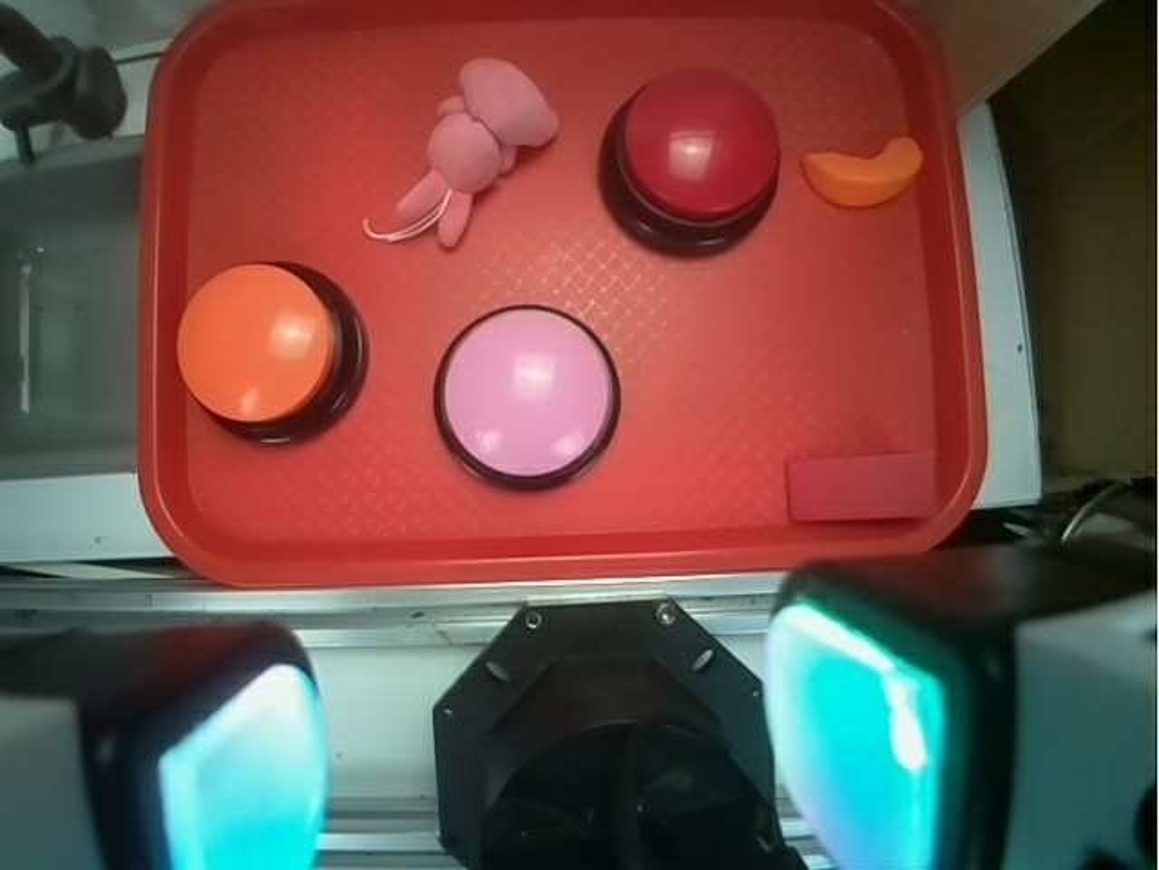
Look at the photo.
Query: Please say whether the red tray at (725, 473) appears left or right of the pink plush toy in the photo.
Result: Right
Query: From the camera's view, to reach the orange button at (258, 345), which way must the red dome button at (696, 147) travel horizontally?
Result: Left
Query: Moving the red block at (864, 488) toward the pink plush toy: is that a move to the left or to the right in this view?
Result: Left
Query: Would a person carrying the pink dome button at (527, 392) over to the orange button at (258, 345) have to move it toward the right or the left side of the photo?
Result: Left
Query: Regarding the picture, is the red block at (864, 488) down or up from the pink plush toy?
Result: Down
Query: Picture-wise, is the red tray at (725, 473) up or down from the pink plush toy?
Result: Down
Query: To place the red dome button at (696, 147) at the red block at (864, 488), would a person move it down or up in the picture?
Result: Down
